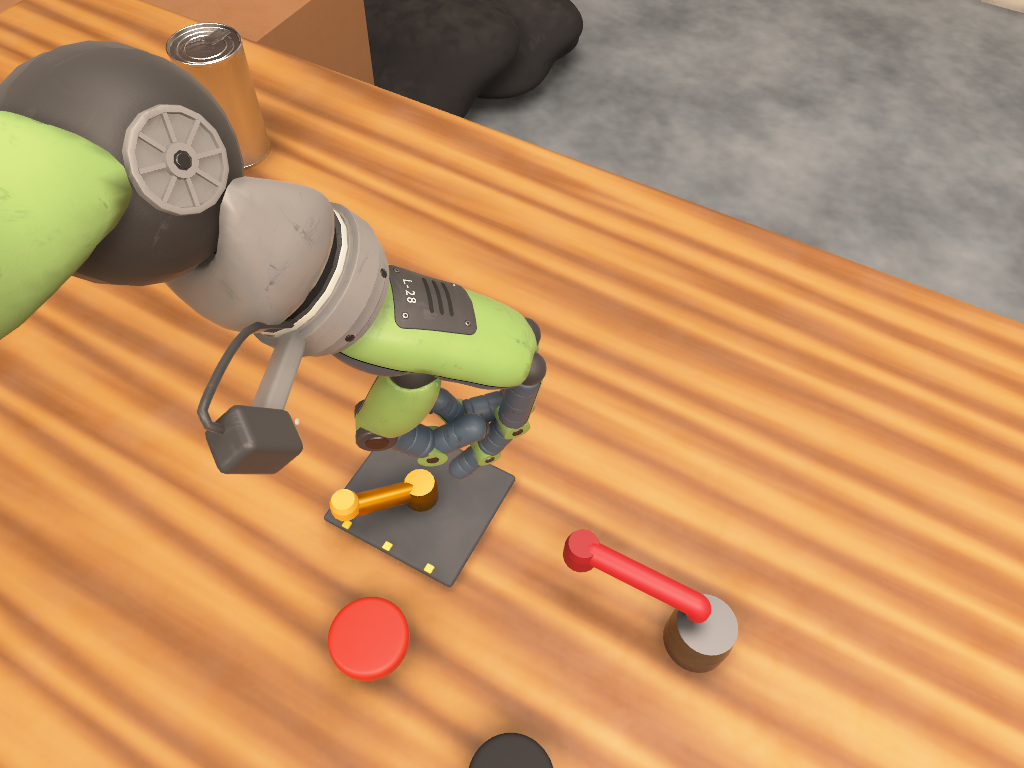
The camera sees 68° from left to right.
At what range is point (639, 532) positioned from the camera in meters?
0.571

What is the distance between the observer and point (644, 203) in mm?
775

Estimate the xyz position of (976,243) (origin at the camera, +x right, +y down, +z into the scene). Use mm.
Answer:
(1128, -341, 1860)

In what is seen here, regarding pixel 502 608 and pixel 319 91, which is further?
pixel 319 91

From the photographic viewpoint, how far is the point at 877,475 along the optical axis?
1.985 ft

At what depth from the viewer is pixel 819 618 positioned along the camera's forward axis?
53.8 centimetres

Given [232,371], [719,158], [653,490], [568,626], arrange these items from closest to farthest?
[568,626], [653,490], [232,371], [719,158]

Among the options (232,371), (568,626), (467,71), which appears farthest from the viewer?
(467,71)

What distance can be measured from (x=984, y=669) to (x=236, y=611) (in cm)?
51.3

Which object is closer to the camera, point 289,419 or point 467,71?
point 289,419

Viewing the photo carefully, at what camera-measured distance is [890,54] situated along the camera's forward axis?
2.311 m

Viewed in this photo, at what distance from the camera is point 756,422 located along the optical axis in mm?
630

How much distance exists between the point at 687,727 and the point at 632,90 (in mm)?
1988

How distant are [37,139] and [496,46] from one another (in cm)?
184.3

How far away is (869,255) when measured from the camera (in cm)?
182.5

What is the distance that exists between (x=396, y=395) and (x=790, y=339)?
0.449 m

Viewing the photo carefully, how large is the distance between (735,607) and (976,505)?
0.218 meters

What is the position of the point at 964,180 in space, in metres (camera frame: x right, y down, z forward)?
(1.177, -0.529, 1.992)

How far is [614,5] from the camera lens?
2416 millimetres

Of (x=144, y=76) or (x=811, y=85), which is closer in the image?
(x=144, y=76)

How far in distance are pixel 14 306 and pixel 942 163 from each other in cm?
229.2

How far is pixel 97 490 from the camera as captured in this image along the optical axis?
0.576m

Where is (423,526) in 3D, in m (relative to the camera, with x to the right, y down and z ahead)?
(-0.065, 0.105, 0.562)
